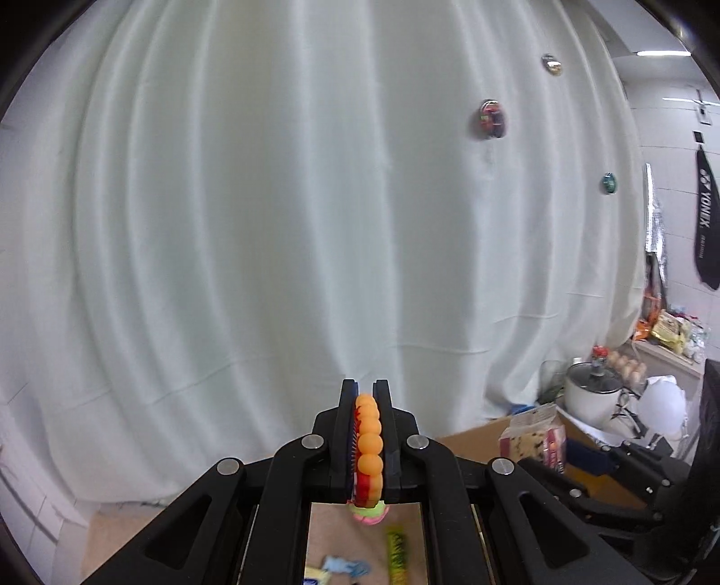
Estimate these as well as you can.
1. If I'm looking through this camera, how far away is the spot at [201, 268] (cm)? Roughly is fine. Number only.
29
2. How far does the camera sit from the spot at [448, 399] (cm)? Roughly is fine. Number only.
44
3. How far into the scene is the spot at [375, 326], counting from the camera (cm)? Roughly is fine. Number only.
36
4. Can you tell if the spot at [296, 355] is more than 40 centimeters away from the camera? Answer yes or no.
No
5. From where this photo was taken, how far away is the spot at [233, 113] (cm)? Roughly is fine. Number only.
23
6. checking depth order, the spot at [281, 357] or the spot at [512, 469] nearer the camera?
spot at [512, 469]
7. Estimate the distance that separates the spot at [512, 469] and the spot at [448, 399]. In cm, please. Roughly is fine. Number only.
40
